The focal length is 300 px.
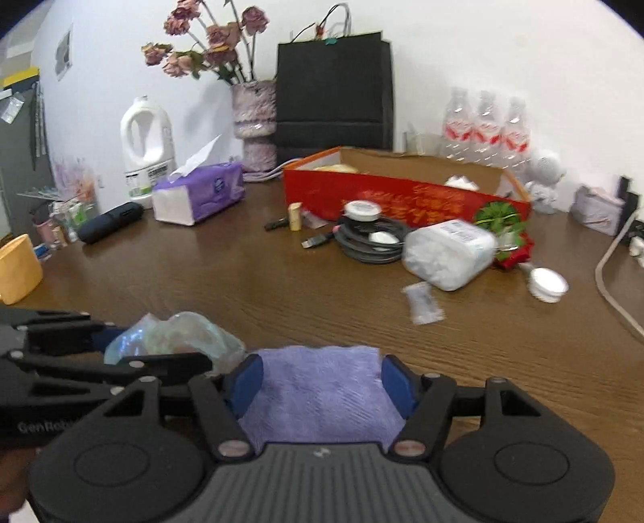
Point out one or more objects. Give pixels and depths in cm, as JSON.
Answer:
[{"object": "cloth", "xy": [318, 394], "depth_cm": 16.6}]

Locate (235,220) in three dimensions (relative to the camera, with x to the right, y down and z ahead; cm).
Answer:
(-13.2, -10.2, 42.1)

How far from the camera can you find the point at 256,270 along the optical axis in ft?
0.993

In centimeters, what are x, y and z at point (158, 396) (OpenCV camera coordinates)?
(-4.9, 3.1, 7.5)

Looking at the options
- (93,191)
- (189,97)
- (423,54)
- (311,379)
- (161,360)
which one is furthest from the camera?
(93,191)

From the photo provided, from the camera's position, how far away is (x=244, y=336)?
0.223 metres

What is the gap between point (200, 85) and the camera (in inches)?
29.35

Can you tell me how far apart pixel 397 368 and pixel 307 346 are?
0.110m

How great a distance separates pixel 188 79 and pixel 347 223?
895mm

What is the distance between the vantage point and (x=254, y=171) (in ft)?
2.211

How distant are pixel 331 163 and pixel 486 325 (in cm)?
41.9

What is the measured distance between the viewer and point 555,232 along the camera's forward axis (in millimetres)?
392

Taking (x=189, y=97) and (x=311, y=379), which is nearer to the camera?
(x=311, y=379)

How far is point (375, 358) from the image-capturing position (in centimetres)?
18.9

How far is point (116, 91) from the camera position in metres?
0.897

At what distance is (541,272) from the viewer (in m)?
0.250

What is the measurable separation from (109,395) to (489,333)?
0.811 ft

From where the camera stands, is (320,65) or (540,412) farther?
(320,65)
